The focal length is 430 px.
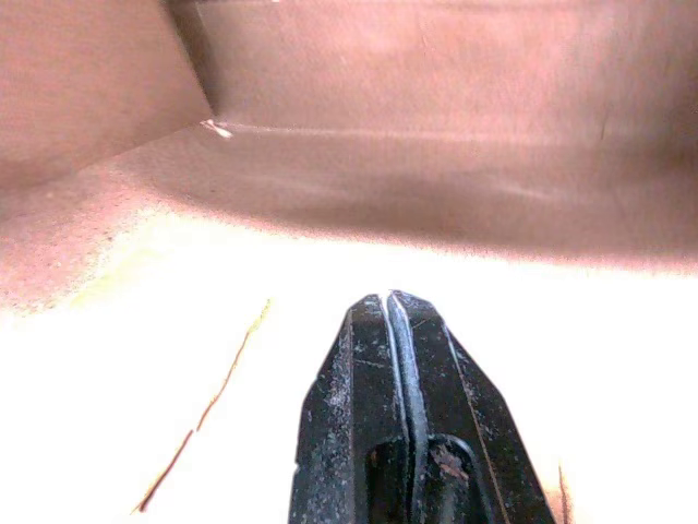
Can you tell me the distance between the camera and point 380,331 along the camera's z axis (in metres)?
0.08

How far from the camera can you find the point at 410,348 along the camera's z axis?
73 millimetres

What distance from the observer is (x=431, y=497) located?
6.1 cm

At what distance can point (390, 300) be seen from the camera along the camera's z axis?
0.09m

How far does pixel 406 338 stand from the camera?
2.99 inches

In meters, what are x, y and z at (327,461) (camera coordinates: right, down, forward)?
(-0.002, 0.027, 0.058)

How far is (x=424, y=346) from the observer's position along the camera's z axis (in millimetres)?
74

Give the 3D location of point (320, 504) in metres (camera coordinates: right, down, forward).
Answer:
(-0.003, 0.031, 0.054)

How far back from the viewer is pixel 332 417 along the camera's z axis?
6.4 centimetres

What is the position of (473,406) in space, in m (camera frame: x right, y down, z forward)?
(0.020, 0.022, 0.065)

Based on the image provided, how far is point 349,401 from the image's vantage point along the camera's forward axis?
65 millimetres

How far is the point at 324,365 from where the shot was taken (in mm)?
76
